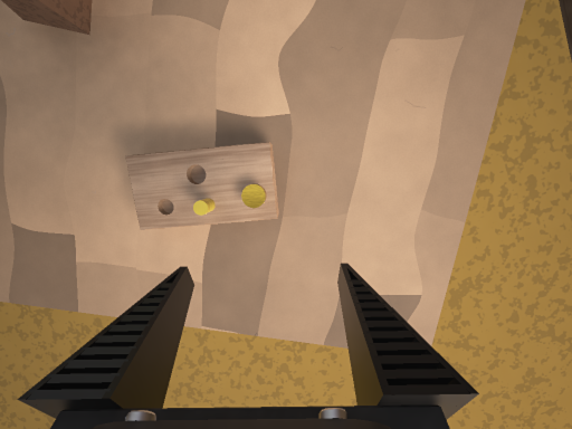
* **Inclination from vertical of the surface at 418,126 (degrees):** 90
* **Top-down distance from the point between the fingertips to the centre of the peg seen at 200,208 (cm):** 5.1
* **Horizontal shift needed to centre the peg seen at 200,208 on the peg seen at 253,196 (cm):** 3.4
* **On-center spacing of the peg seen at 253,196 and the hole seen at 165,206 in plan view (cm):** 6.5
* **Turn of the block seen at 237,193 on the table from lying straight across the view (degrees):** 5
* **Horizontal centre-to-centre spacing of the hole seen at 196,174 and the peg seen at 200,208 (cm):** 2.2
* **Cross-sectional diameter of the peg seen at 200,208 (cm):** 1.0
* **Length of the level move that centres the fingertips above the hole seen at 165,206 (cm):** 8.1
